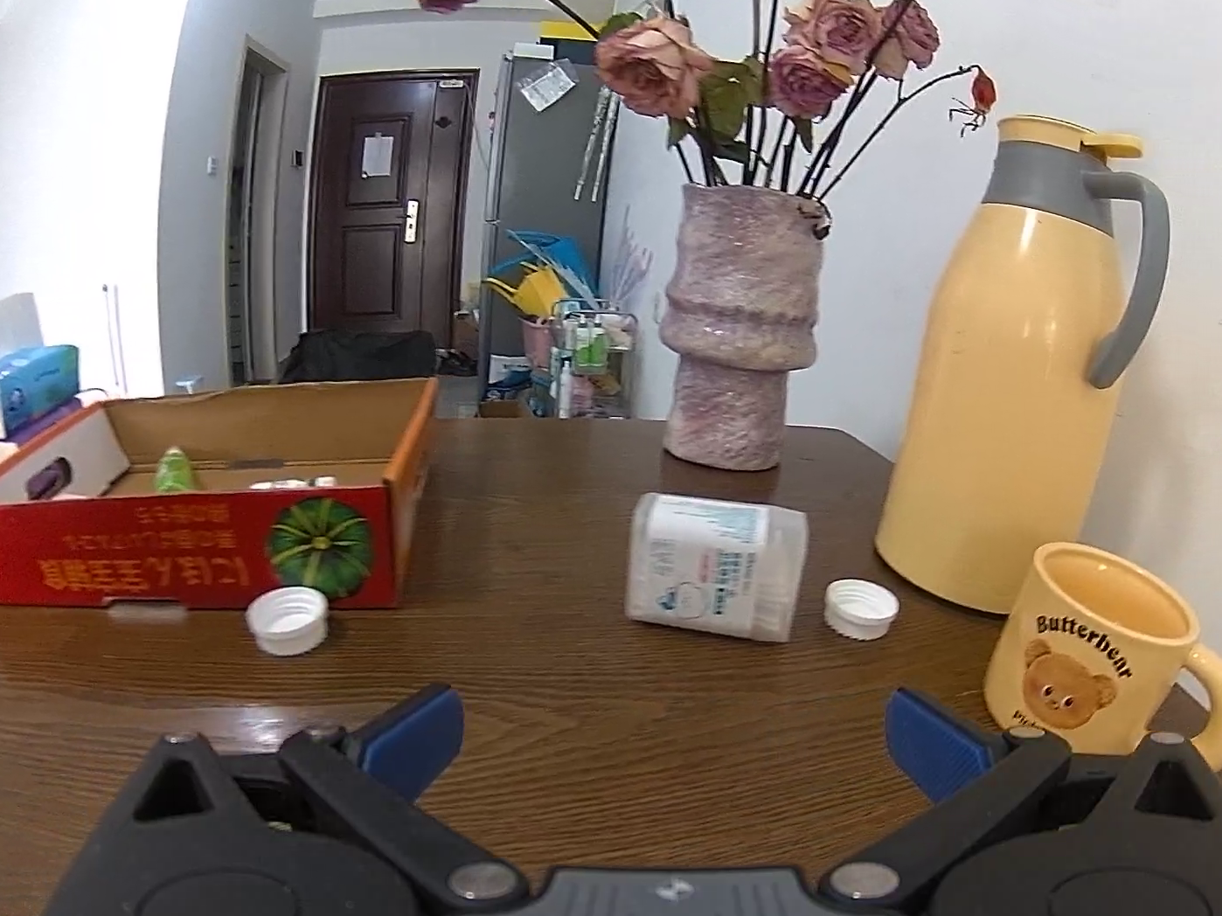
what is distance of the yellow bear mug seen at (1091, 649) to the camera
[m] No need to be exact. 0.24 meters
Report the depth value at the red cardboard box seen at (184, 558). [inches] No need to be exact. 11 inches
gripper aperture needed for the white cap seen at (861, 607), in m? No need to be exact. 0.04 meters
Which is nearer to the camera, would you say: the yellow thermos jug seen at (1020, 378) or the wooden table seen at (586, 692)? The wooden table
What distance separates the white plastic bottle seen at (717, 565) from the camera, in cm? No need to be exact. 31 centimeters
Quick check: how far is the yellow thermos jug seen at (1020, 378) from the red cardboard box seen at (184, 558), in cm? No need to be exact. 47 centimeters
